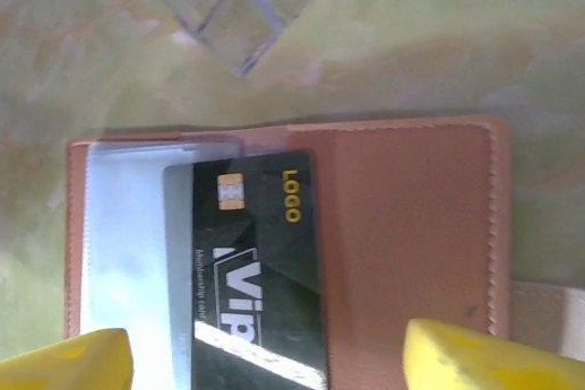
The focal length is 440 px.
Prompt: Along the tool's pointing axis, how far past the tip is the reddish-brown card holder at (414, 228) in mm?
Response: Around 35 millimeters

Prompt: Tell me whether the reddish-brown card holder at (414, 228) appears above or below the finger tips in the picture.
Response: Above

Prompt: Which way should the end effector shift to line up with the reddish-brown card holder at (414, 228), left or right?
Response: Right

